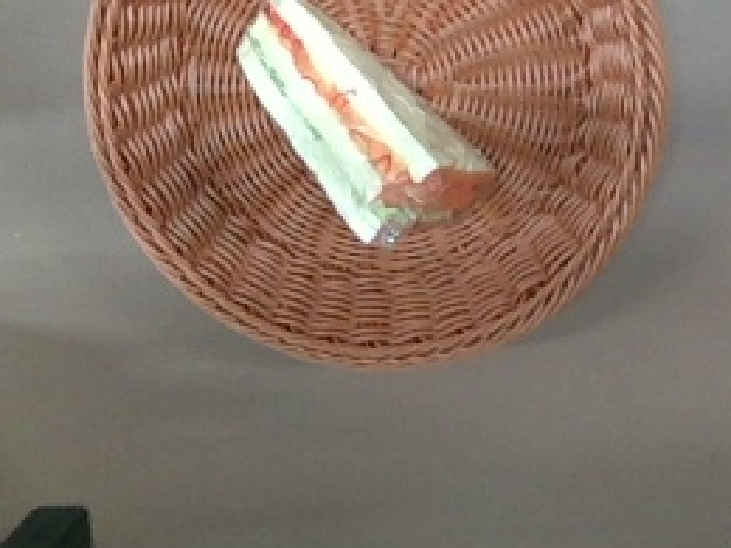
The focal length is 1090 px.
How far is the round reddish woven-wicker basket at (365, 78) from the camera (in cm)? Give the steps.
True span ≈ 28.9 cm
Endpoints: (85, 78), (664, 78)
Apparent span = 664 − 85 = 579 px
Distance = focal length × true span / apparent span = 1090 × 28.9 / 579 = 54.4 cm
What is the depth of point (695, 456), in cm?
65.7
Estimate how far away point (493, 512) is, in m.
0.666
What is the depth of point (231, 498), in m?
0.662
